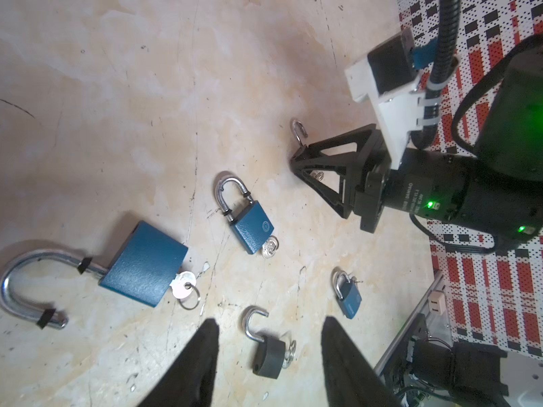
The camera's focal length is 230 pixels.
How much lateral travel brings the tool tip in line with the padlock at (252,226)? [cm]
In the left-right direction, the padlock at (252,226) is displaced from the claw by 1.4 centimetres left.
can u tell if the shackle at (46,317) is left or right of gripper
In the photo, the shackle at (46,317) is found to the left of the gripper.
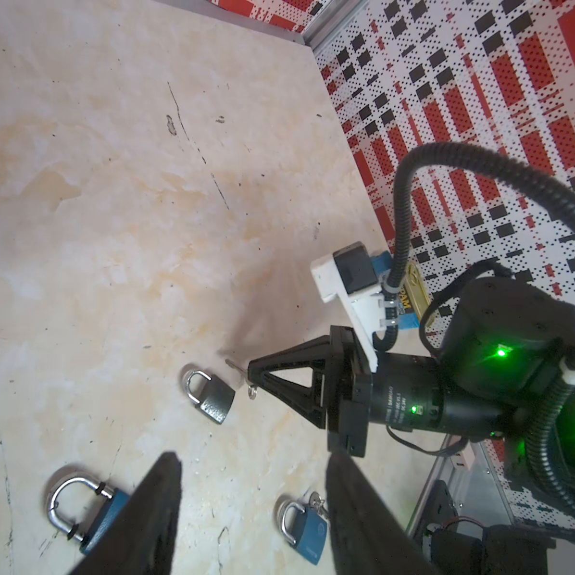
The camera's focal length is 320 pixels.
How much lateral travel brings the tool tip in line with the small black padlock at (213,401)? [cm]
In the left-right direction, the small black padlock at (213,401) is displaced from the claw by 3.3 centimetres left.
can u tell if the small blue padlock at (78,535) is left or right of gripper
In the photo, the small blue padlock at (78,535) is found to the left of the gripper.
